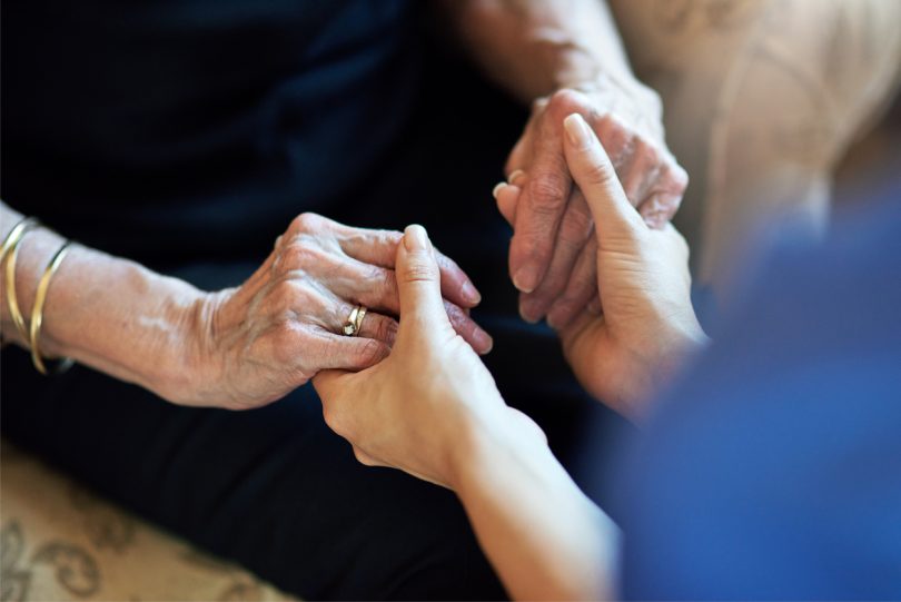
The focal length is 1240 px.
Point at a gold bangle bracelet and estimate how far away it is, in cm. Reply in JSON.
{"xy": [40, 313], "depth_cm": 58.7}
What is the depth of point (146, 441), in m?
0.621
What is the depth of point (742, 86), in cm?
72.6
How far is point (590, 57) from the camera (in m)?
0.677
